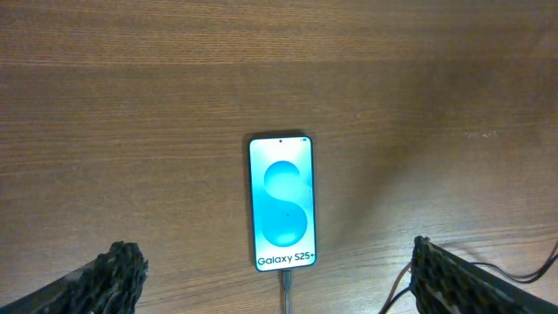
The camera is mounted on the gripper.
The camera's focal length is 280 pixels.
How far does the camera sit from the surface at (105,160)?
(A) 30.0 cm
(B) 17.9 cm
(A) 30.0 cm
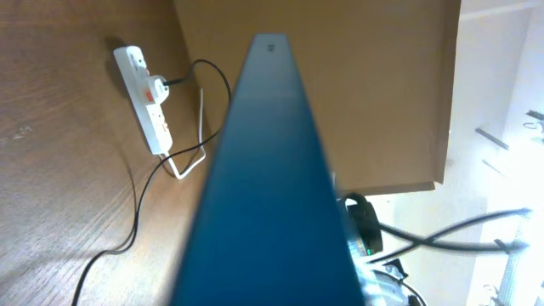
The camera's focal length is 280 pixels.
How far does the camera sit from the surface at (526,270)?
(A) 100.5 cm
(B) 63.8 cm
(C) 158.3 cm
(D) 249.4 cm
(D) 249.4 cm
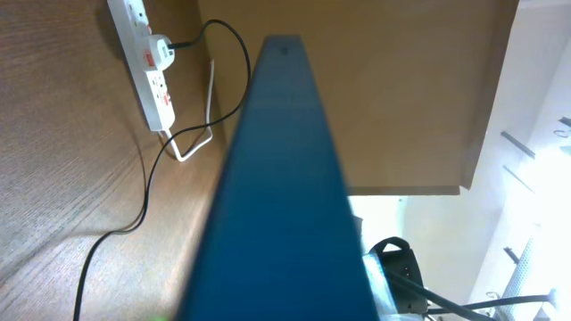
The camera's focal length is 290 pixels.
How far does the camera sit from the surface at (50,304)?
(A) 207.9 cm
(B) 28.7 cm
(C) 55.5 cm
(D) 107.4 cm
(B) 28.7 cm
